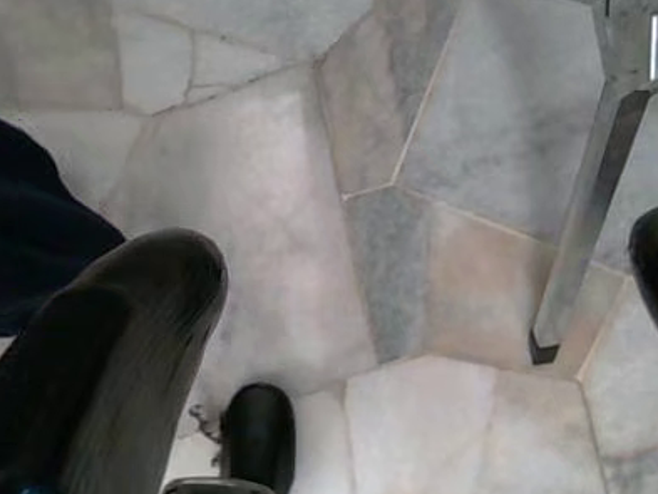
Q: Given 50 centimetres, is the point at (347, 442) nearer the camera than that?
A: no
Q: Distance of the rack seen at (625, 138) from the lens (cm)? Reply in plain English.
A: About 44.8 centimetres from the camera.
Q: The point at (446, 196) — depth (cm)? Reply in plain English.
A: I'd say 68.8 centimetres.
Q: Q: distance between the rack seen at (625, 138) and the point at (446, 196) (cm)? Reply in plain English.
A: About 25.3 centimetres apart.
